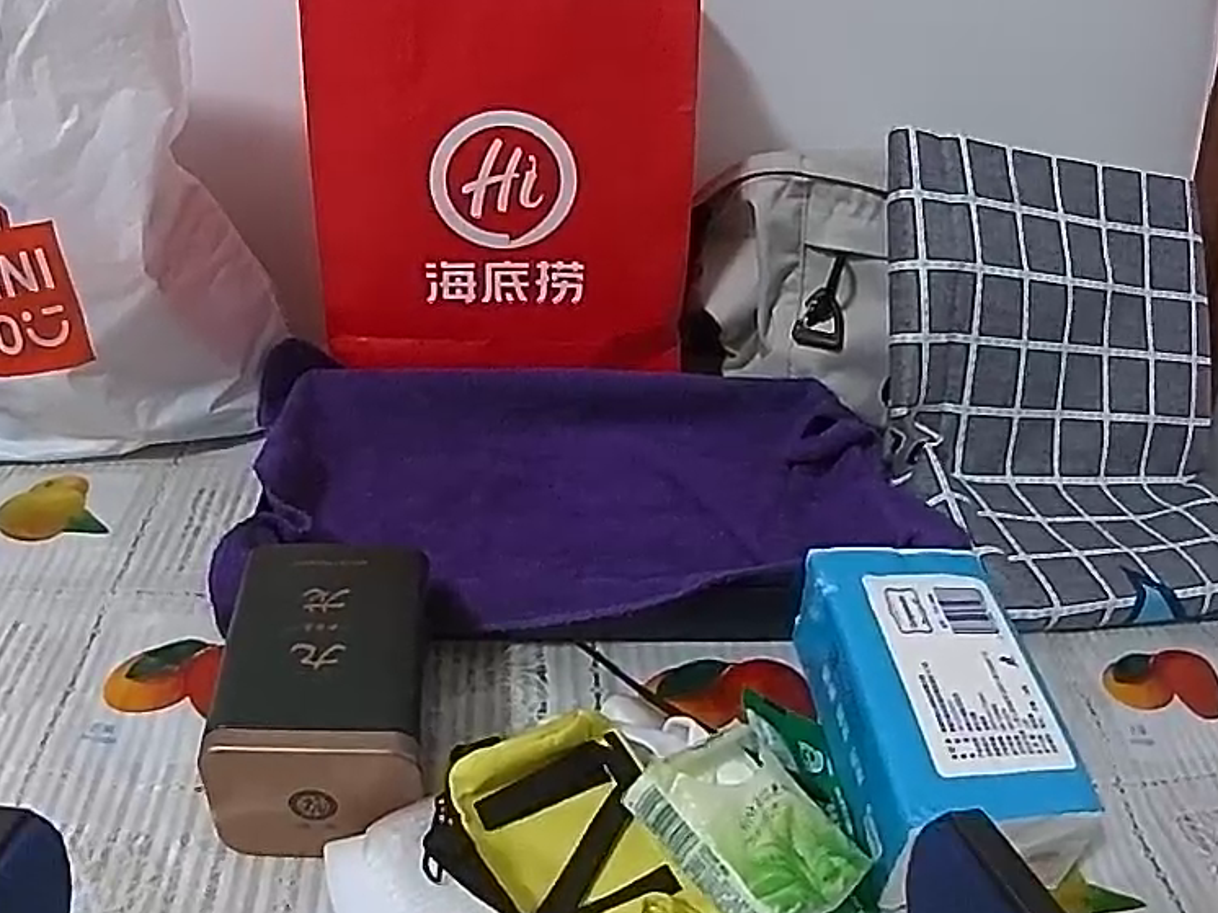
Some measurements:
In this photo, the way the white Miniso bag at [44, 214] must go, left or right, to reach the green wipes pack at [746, 827] is right.
With respect to the yellow pouch, the dark tin box at [322, 688] is positioned to the left in the frame.
Relative to the dark tin box at [322, 688], the red paper bag at [502, 165] in camera depth is farther.
The horizontal direction the grey checked cushion at [1065, 361] must move in the image to reach the grey bag at [795, 280] is left.
In this photo, the way the purple towel at [591, 492] must go, left or right, to reach the blue tissue pack at [942, 688] is right.
toward the purple towel at [591, 492], the camera-relative depth direction for the blue tissue pack at [942, 688]: farther
the on-screen vertical direction for getting the green wipes pack at [746, 827] to the purple towel at [591, 492] is up
In image terms, the vertical direction the white cloth at [412, 908] must move to reach the blue tissue pack at [942, 688] is up.
